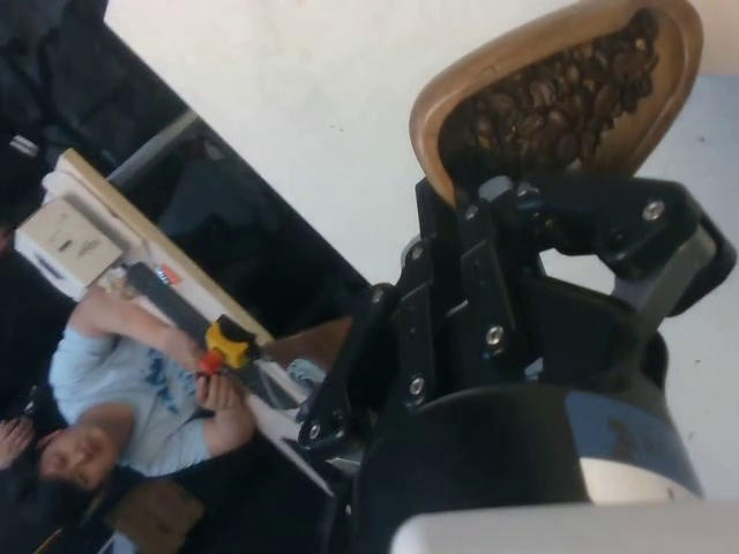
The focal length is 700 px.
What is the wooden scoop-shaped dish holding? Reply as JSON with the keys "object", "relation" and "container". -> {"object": "dark brown beans", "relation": "in", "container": "wooden dish"}
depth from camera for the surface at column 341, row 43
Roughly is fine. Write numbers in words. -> fifty-one centimetres
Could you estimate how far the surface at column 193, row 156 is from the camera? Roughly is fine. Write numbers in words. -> two hundred twenty-one centimetres
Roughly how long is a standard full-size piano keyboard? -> A standard 88-key piano keyboard is about 1.2 metres long.
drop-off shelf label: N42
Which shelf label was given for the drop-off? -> N42
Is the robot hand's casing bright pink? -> No, it's mostly black.
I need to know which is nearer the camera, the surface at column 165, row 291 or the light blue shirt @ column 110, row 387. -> the surface at column 165, row 291
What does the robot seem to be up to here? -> The robot hand seems to be handling a wooden dish of what look like coffee beans.
